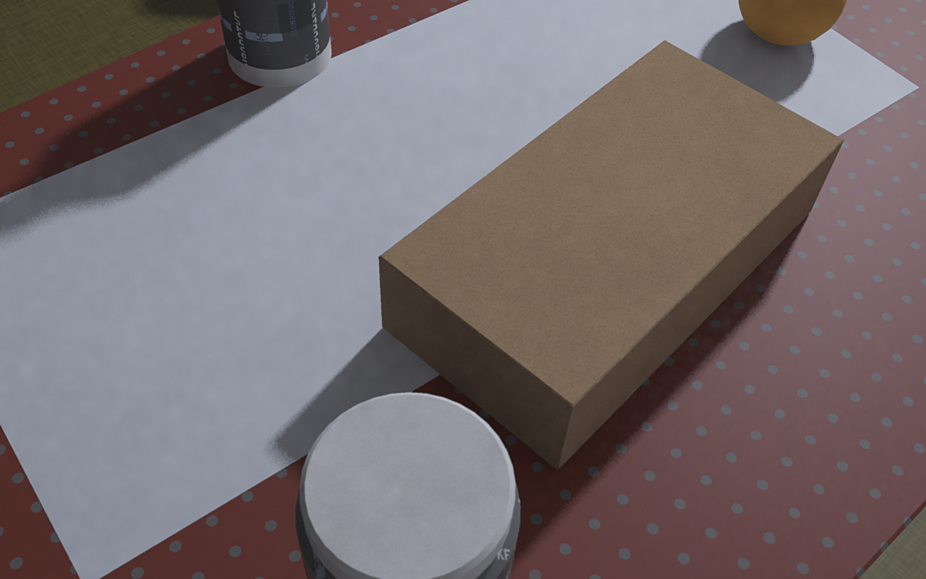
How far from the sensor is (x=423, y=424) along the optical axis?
0.35 meters

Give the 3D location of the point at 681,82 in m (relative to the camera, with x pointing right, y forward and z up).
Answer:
(0.127, 0.569, 0.121)

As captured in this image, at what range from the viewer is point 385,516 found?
1.069 ft

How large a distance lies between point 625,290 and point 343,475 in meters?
0.19

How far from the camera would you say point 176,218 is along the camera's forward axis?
1.874 feet

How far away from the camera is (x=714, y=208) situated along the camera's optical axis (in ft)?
1.67

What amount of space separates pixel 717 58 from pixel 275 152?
31.1 centimetres

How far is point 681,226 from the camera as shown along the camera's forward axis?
49.9 cm

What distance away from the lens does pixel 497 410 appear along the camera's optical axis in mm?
487

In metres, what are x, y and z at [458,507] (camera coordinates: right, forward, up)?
(-0.002, 0.329, -0.073)

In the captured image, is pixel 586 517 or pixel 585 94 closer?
pixel 586 517

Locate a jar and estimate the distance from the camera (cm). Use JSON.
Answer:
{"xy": [408, 494], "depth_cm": 33.1}

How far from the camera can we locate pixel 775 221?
53.1cm

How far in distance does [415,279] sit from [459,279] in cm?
2.1

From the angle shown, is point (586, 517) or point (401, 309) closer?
point (586, 517)

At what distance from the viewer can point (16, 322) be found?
1.713ft

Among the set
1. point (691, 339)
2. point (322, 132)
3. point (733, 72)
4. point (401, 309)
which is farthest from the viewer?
point (733, 72)

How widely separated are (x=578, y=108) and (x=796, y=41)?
0.21m
